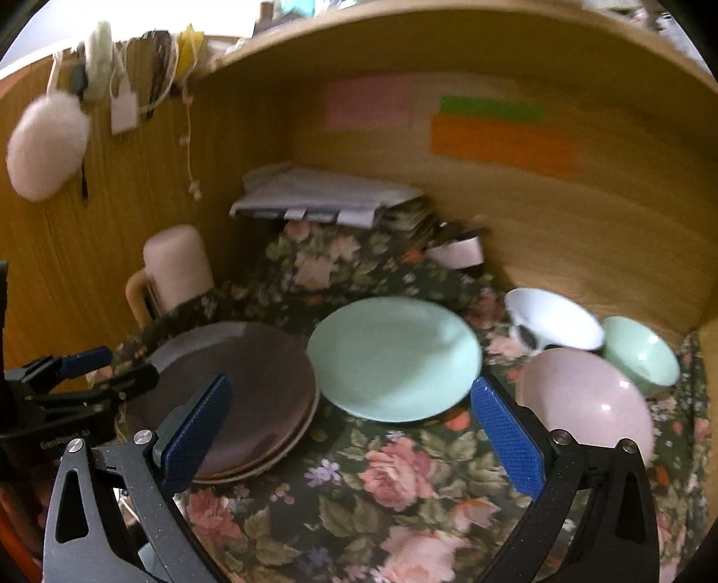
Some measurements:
(1) Depth to the mint plate near (396, 357), please.
Solution: About 0.305 metres from the camera.
(2) What is the depth value of the table near (405, 499)?
Solution: About 0.168 metres from the camera.
(3) For this image, determine the depth of the spot at pixel (224, 483).
Solution: The depth is 0.171 metres.
(4) distance the mint plate near (396, 357) and the spot at pixel (224, 483)
Solution: About 0.217 metres.
(5) Which is the more distant of the spot at pixel (171, 252) and the spot at pixel (287, 291)?
Solution: The spot at pixel (287, 291), I'd say.
(6) Depth estimate for the spot at pixel (162, 210), please.
Solution: 0.300 metres.
(7) What depth would a depth sensor at the camera report for the spot at pixel (473, 517)?
Solution: Roughly 0.147 metres from the viewpoint.
(8) Give me the depth of the spot at pixel (479, 256).
Solution: Approximately 0.331 metres.
